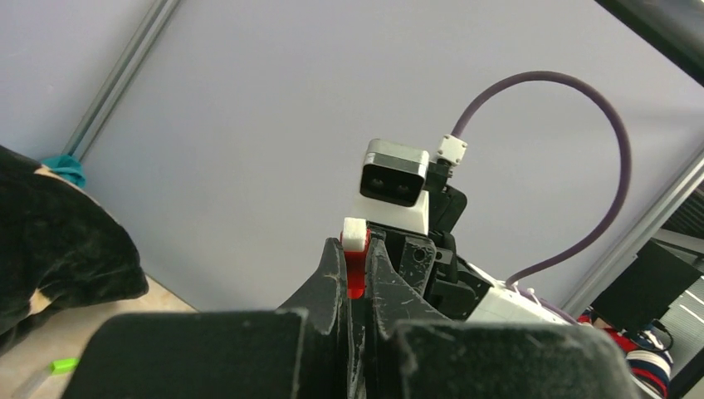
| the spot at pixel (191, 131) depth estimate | 0.743 m |
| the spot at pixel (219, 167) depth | 0.751 m |
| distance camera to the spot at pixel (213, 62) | 0.721 m |
